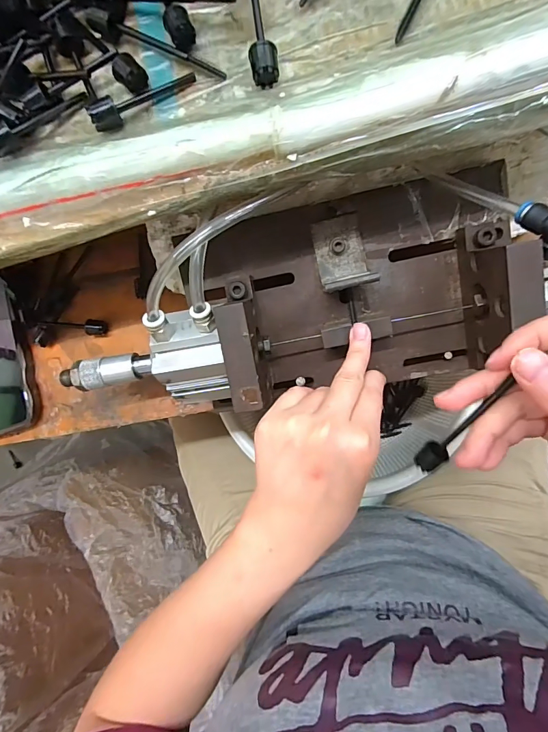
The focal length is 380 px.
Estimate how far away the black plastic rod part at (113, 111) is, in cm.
21.5
